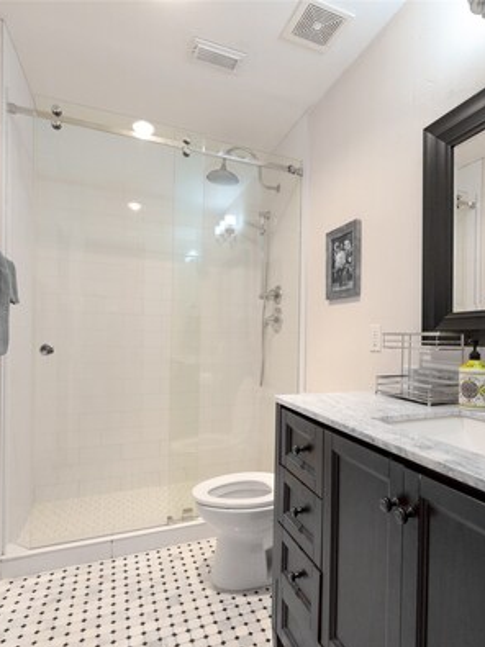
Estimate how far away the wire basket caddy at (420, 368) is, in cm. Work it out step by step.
Opposite edges: (377, 351), (466, 350)
Real size ≈ 31.3 cm
Apparent size = √((466 - 377)² + (351 - 350)²) = 89 px
Focal length ≈ 400 px
Depth = focal length × real size / apparent size = 400 × 31.3 / 89 = 140.7 cm
